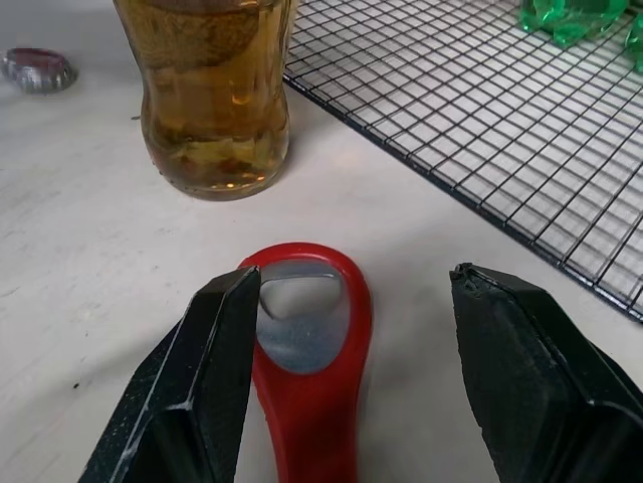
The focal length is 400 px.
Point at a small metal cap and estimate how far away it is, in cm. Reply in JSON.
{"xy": [39, 70], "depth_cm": 17.9}
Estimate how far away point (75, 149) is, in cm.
16.3
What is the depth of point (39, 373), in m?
0.109
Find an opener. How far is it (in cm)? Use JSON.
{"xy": [306, 347], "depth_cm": 11.6}
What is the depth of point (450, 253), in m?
0.144
